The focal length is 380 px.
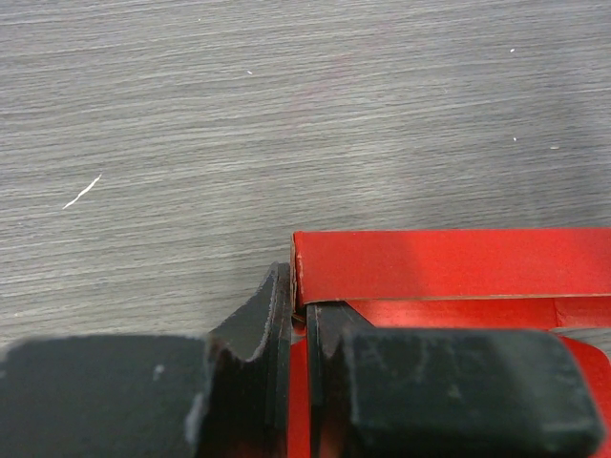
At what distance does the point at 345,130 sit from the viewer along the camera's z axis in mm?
206

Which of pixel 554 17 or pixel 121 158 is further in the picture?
pixel 554 17

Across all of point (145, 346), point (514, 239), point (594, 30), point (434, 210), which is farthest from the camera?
point (594, 30)

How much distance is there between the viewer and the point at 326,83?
213mm

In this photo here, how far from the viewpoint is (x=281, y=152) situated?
0.203 metres

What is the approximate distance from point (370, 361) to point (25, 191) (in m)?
0.229

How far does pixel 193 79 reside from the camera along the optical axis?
0.214 meters

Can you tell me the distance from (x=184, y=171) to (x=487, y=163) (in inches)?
6.40

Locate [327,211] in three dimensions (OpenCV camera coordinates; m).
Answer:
(0.011, -0.010, 0.194)

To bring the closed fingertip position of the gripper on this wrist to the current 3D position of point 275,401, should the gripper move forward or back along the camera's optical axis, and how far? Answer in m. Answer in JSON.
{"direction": "back", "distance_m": 0.089}

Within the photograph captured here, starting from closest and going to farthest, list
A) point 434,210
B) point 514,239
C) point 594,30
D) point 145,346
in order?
point 145,346, point 514,239, point 434,210, point 594,30

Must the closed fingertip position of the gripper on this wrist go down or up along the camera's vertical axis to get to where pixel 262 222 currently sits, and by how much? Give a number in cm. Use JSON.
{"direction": "up", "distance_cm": 2.2}

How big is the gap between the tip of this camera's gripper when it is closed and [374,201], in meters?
0.069

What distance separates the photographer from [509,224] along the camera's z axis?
192 millimetres

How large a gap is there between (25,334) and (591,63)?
0.338 metres

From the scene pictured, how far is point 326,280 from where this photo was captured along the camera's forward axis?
0.103 m

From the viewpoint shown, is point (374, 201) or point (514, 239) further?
point (374, 201)

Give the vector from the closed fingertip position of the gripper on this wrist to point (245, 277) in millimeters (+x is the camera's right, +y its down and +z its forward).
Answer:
(-27, 5, 37)

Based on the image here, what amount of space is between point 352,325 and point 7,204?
0.669ft

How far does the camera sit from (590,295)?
0.330 ft

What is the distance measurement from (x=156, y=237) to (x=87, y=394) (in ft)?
0.562

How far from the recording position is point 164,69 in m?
0.216

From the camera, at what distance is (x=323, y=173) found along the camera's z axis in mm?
200

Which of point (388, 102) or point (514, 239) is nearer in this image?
point (514, 239)

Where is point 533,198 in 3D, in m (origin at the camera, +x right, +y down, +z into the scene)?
(0.119, -0.017, 0.196)

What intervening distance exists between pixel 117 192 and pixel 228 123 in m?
0.069

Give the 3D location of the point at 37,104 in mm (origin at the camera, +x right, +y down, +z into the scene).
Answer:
(-152, -72, 210)
